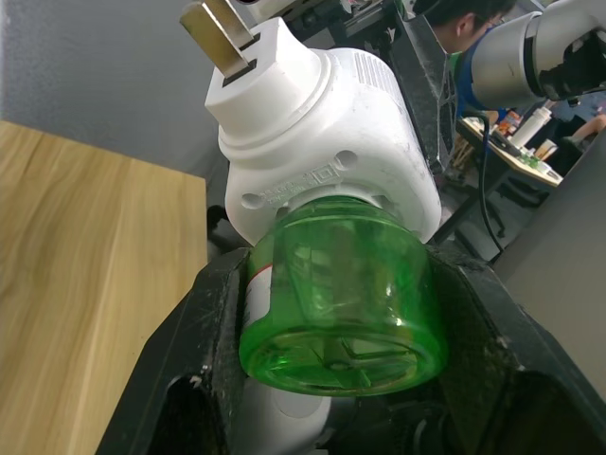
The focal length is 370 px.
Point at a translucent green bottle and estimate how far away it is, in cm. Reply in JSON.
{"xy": [336, 302], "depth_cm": 6.7}
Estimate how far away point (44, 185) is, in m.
0.410
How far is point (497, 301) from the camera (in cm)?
6.5
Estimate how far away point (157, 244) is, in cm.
41.7
